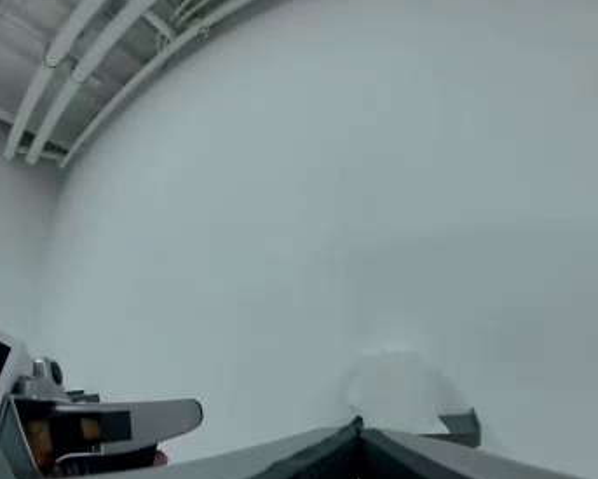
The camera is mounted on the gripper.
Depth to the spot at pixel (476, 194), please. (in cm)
The spot at pixel (476, 194) sits about 35.1 centimetres away.

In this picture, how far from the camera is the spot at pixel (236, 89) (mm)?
Estimated at 783 millimetres.

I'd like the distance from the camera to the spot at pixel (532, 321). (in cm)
Around 25.3 centimetres.

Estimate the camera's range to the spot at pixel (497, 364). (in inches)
Approximately 10.1 inches.

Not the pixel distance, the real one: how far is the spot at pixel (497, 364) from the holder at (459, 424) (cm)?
roughly 10.0 centimetres

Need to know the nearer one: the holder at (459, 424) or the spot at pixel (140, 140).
It's the holder at (459, 424).

